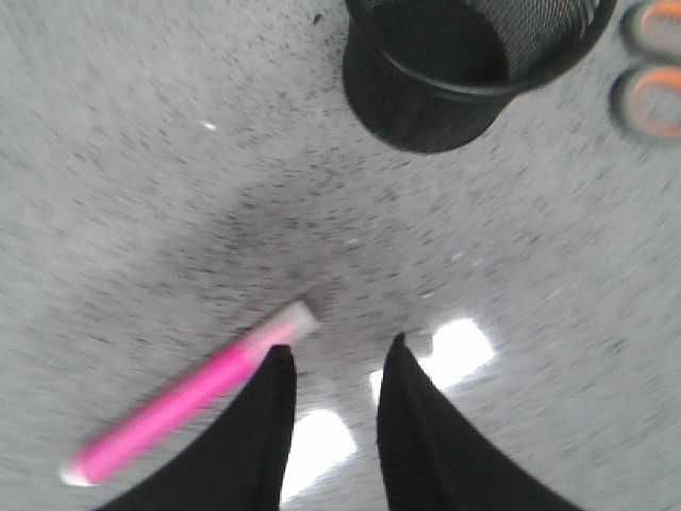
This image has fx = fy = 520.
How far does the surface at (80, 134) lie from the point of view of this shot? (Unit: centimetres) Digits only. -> 26.1
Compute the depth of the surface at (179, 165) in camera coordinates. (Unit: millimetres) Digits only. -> 260
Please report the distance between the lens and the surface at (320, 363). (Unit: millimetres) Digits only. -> 252
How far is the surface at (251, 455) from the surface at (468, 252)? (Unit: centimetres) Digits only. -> 20.1
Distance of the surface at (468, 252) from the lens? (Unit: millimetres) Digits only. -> 257
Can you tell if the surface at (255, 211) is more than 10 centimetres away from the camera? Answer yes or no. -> yes
